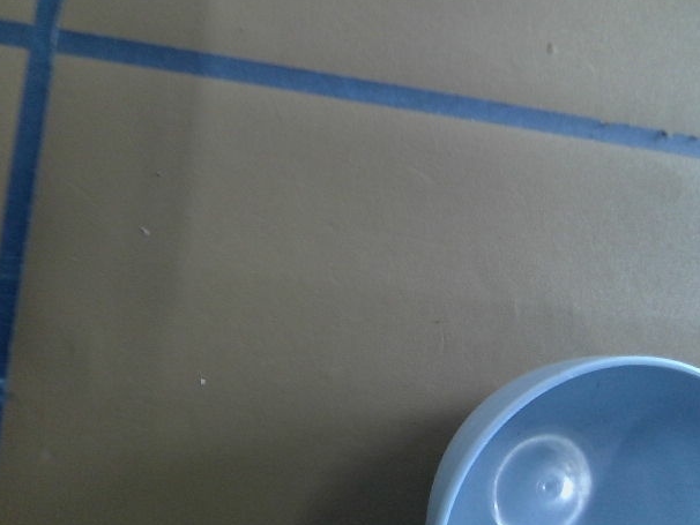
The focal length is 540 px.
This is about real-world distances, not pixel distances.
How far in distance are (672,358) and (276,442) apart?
0.18 m

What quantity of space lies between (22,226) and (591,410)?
0.23 metres

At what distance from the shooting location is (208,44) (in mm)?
217

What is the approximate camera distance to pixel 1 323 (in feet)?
0.67

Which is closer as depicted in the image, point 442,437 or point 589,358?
point 589,358

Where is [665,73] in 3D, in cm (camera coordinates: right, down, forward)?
(14.4, -8.7, 24.4)

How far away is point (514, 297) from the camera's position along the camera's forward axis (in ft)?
0.76

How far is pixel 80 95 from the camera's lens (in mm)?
210

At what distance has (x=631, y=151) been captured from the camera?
241 millimetres

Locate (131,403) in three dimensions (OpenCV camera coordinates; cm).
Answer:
(-8.6, 5.5, 21.1)

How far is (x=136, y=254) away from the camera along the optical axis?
21.2 cm

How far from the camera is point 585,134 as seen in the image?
0.24 meters

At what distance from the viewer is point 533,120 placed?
0.771 ft

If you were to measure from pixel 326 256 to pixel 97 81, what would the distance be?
0.371ft

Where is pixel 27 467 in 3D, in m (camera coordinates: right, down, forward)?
(-0.124, 0.079, 0.205)

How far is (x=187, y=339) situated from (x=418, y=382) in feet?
0.32

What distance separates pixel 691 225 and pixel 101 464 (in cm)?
27.3

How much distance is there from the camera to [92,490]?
0.683ft

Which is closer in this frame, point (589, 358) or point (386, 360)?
point (589, 358)

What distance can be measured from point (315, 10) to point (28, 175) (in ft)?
0.43
